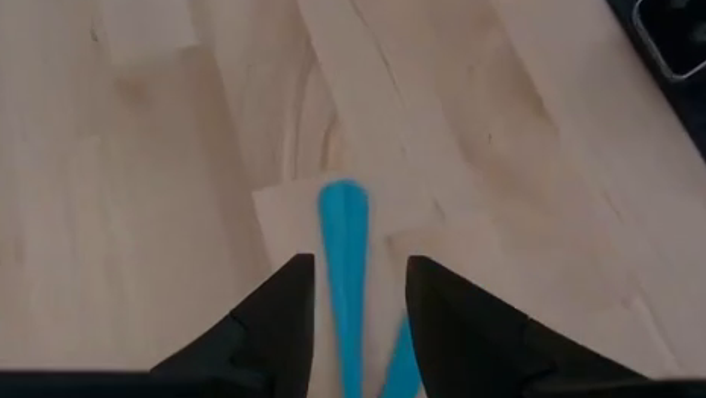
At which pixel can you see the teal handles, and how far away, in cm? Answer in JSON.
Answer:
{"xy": [349, 284], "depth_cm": 18.6}

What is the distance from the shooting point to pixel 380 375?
177 millimetres

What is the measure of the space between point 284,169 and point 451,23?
10.8 centimetres

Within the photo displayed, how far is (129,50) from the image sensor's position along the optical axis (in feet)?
0.713

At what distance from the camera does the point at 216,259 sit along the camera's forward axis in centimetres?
18.8

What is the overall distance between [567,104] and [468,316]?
7.04 inches

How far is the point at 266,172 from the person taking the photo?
20.2 centimetres

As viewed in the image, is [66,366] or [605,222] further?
[605,222]

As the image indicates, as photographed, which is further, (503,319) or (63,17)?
(63,17)

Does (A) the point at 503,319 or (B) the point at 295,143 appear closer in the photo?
(A) the point at 503,319

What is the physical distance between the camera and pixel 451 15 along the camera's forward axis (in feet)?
0.779

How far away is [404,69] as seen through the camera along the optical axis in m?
0.225

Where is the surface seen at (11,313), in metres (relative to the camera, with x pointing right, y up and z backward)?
(-0.127, -0.043, -0.174)

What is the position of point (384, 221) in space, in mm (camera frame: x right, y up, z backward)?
(12, -9, -198)

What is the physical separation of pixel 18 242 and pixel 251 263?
92 mm

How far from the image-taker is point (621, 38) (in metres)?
0.240

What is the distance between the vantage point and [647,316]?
0.194 metres

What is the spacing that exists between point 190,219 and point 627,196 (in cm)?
18.1
